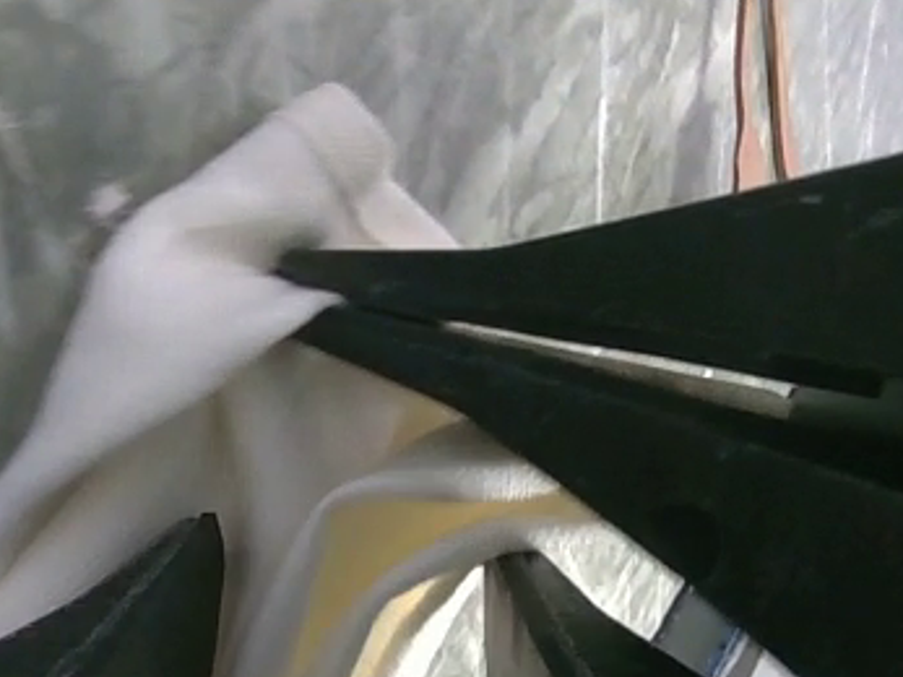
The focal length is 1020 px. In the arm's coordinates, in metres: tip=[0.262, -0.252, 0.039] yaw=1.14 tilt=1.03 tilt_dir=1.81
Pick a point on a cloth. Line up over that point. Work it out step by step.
Cloth: pixel (355, 496)
Spot straight below the gripper: (348, 546)
Offset right in the image ≈ -0.007 m
Offset up in the image ≈ 0.012 m
Image right, in the arm's axes = (cos(yaw), sin(yaw)) = (cos(1.14), sin(1.14)) = (0.418, 0.909)
Image up, in the arm's axes = (-sin(yaw), cos(yaw)) = (-0.909, 0.418)
Move = offset right * image right + offset up * image up = -0.007 * (0.418, 0.909) + 0.012 * (-0.909, 0.418) = (-0.014, -0.001) m
Target = tip + move = (0.262, -0.252) + (-0.014, -0.001) = (0.248, -0.253) m
Distance to move = sqrt((-0.014)^2 + (-0.001)^2) = 0.014 m
Lined up before moving (within 0.02 m)? 0.014 < 0.02, so yes
